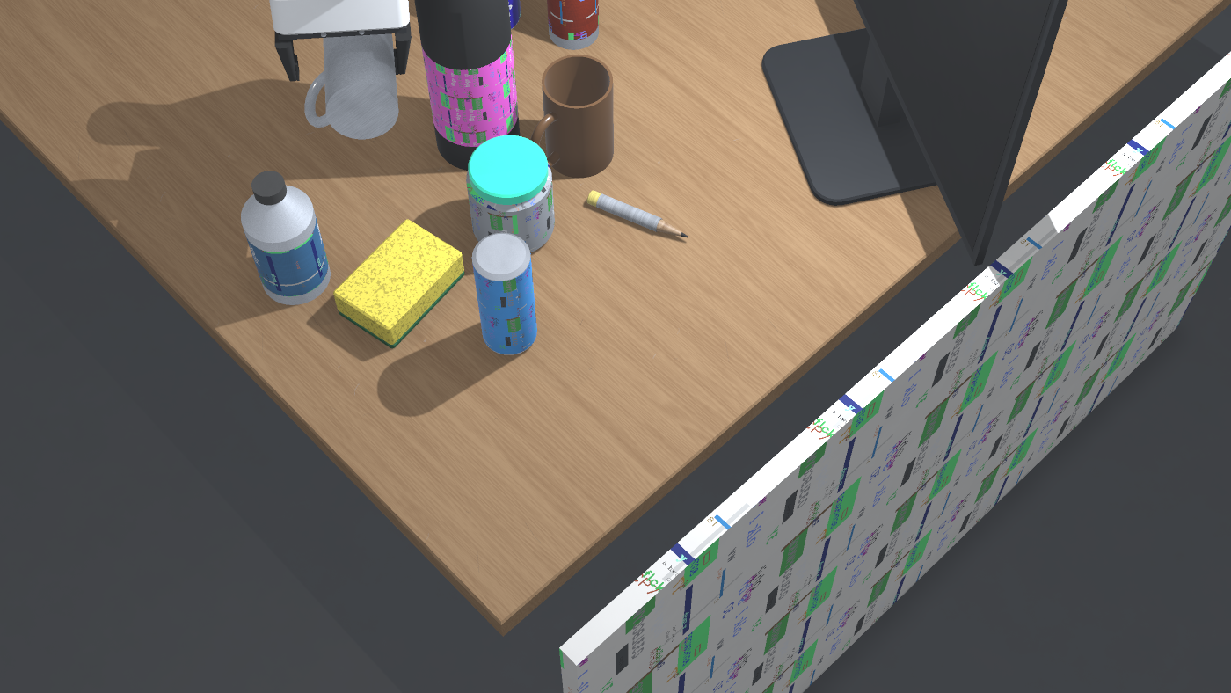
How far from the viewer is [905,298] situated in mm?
2307

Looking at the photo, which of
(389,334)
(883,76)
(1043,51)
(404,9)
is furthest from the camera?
(883,76)

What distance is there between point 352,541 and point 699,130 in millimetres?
767

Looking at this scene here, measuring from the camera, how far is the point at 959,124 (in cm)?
142.7

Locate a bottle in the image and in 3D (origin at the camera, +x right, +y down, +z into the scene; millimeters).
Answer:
(285,240), at (-307, -98, 1496)

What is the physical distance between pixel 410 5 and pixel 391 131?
0.181 metres

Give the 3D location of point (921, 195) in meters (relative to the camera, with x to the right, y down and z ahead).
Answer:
(0.313, -0.155, 1.651)

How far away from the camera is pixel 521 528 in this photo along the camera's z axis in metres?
1.454

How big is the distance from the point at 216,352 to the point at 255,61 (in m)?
0.626

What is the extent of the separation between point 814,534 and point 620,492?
0.196m

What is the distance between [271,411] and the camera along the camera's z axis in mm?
2214

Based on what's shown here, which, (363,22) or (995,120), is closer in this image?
(995,120)

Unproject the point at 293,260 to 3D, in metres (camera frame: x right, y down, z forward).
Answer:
(-0.305, -0.081, 1.524)

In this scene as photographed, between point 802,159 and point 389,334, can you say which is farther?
point 802,159

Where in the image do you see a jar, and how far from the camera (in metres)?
(511,190), 1.533 metres

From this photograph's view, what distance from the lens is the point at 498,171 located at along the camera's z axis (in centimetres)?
154.5

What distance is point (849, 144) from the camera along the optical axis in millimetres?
1674

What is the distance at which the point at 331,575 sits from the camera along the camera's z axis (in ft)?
6.833

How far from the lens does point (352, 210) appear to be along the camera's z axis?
1.645 m
